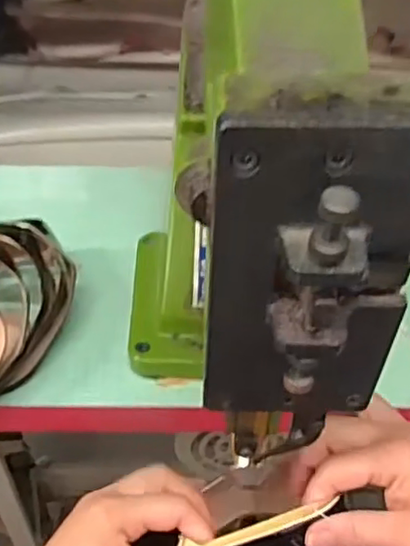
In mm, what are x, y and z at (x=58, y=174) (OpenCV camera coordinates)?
(-155, -102, 692)

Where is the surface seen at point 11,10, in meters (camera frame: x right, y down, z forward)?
(-0.583, -0.779, 2.028)

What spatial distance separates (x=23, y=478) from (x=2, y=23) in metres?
1.515

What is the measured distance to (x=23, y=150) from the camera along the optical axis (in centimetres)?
164.1

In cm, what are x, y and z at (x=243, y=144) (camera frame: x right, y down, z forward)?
(1.2, -3.8, 20.0)

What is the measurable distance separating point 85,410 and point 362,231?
40.7cm

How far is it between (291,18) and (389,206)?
0.368 ft

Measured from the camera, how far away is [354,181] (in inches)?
8.20

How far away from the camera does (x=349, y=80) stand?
0.696 feet

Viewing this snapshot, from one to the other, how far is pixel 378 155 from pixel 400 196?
0.019 m

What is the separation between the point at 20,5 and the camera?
202.9 cm

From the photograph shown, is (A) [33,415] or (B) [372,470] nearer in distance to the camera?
(B) [372,470]

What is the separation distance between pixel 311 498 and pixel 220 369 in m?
0.120

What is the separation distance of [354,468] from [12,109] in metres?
1.549

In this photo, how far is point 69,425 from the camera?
1.853ft

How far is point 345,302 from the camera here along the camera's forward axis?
0.803 ft

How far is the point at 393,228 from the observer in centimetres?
21.9

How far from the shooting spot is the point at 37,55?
1997 mm

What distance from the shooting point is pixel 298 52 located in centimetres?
27.1
